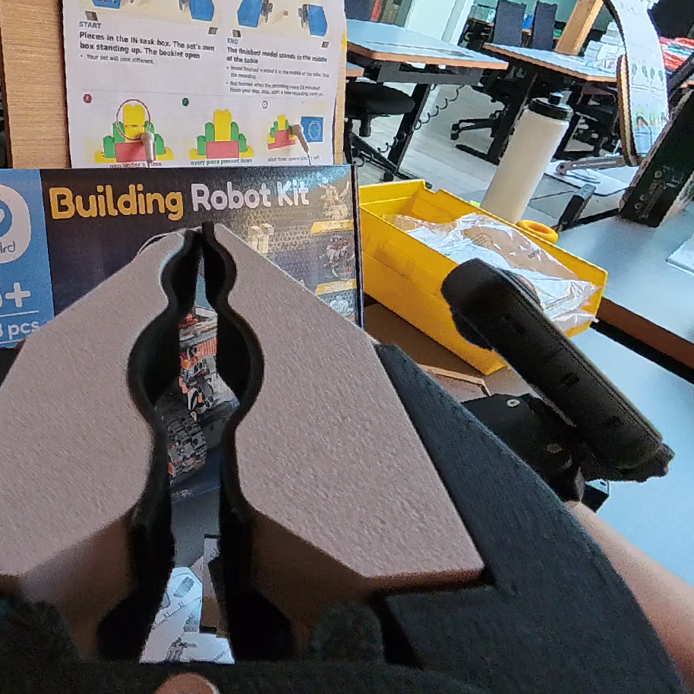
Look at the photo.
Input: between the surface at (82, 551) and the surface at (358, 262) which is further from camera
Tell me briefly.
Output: The surface at (358, 262) is deeper.
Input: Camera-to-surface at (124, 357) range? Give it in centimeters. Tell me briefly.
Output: 8.9 cm from the camera.
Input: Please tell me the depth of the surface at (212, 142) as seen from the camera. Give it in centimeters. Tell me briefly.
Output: I'd say 48.0 cm.
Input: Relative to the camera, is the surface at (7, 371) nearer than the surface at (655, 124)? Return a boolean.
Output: True
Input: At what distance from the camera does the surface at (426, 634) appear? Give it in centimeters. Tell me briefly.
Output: Somewhere near 6.5 cm.
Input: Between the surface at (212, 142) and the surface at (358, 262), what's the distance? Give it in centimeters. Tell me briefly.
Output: Close to 15.4 cm.
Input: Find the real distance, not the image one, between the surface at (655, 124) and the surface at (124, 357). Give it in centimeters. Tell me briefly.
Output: About 165.5 cm apart.
